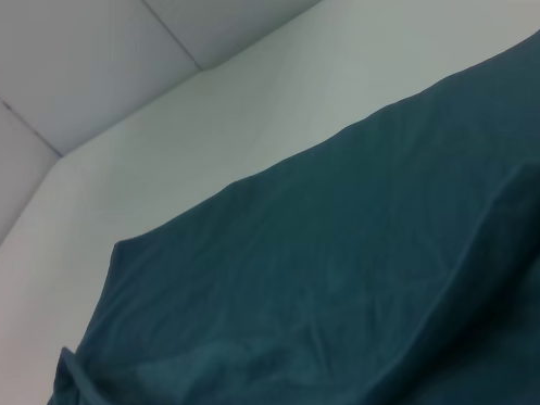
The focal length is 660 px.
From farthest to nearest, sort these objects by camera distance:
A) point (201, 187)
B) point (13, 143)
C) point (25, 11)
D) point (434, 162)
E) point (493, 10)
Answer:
point (13, 143) > point (25, 11) > point (201, 187) > point (493, 10) > point (434, 162)

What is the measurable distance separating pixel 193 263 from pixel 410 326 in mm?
290

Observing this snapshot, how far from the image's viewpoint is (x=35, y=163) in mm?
1260

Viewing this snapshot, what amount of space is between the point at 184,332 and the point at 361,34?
408mm

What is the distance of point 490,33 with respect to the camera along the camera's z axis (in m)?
0.585

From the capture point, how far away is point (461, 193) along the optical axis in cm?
46.0

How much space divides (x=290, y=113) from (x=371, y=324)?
1.194 ft

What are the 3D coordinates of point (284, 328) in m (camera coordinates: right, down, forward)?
(0.010, 0.092, 0.483)

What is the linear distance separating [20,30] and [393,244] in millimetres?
863

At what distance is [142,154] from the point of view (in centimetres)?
98.3

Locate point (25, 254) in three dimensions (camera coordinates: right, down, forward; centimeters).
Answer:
(-37.6, 8.0, 102.2)

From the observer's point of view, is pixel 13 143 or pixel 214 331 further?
pixel 13 143

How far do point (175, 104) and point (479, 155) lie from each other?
65.8 cm

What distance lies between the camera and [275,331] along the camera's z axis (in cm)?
48.8

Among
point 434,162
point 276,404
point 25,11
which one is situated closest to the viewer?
point 276,404

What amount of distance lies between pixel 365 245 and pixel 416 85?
7.62 inches

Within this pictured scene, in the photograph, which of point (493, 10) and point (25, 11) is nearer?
point (493, 10)

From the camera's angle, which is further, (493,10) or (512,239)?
(493,10)

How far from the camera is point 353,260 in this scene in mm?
486

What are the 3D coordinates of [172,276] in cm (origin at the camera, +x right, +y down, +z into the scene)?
(-9.8, 7.4, 65.9)

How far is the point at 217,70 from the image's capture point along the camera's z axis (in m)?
1.030

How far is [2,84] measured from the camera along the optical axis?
1.193 m

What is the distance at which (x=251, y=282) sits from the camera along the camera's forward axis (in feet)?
1.820
